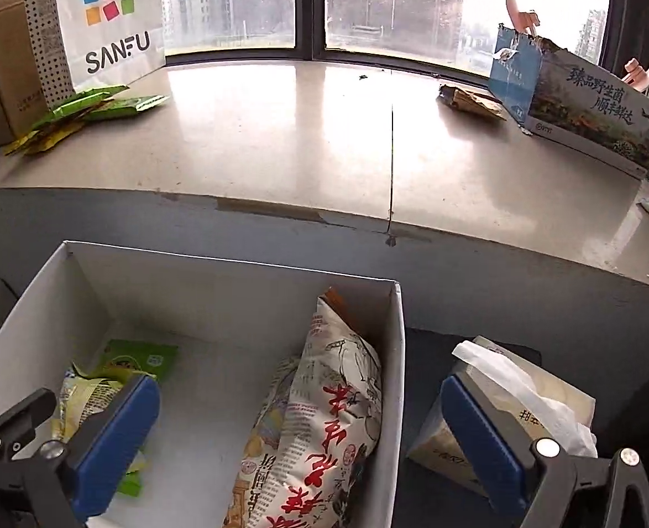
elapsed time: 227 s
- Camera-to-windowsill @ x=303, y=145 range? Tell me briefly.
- The windowsill @ x=303, y=145 is at a depth of 13.3 inches.
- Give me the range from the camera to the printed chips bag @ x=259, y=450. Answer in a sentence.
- The printed chips bag @ x=259, y=450 lies at roughly 8.1 inches from the camera.
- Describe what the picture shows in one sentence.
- A gripper with two blue pads is over an open white box holding snack packets, next to a window ledge with more packets, a shopping bag and a printed carton.
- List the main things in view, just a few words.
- Open white box, snack bags, SANFU bag, printed carton, tissue pack, blue gripper pads
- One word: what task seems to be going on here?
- Packing
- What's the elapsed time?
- The elapsed time is 227 s.
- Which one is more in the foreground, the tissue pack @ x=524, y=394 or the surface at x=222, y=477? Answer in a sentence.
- In the depth comparison of the tissue pack @ x=524, y=394 and the surface at x=222, y=477, the closer one is the tissue pack @ x=524, y=394.
